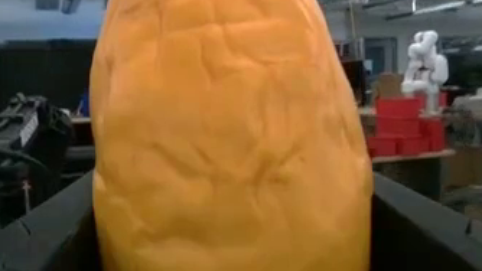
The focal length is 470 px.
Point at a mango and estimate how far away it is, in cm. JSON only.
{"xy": [228, 126], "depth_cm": 7.2}
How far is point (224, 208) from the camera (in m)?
0.070
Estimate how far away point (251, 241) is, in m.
0.069
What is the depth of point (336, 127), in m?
0.078
